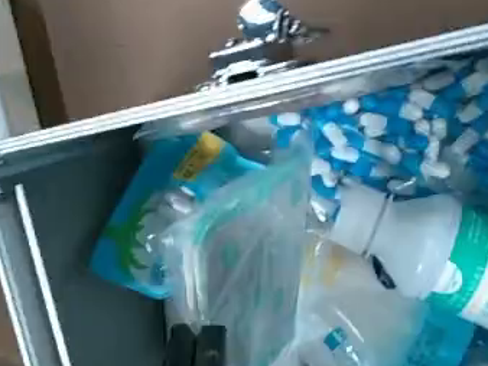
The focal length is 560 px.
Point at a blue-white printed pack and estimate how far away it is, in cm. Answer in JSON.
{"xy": [184, 167], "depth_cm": 28.3}
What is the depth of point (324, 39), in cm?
27.4
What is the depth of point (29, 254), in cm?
23.4
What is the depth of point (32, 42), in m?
0.354
